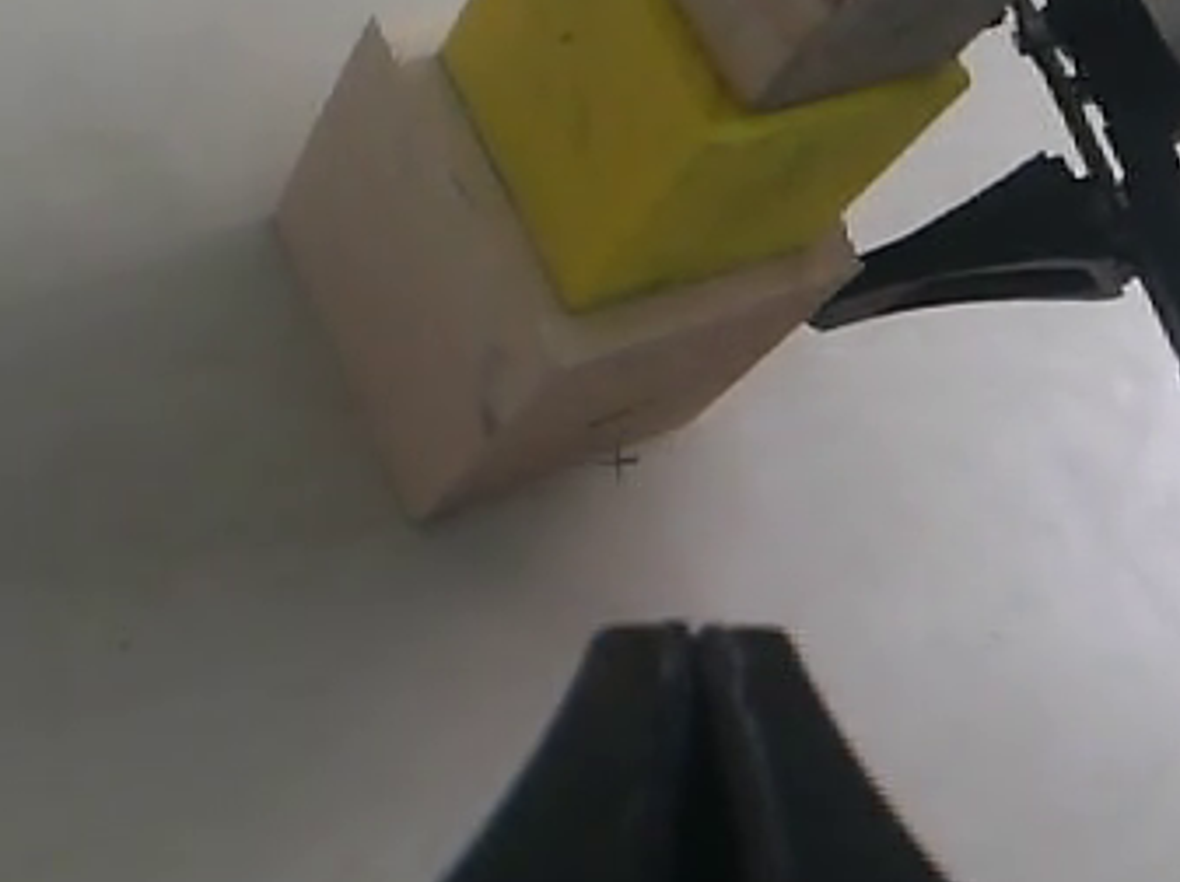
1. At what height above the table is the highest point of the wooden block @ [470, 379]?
~3.2 inches
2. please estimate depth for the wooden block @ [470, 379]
~13.0 inches
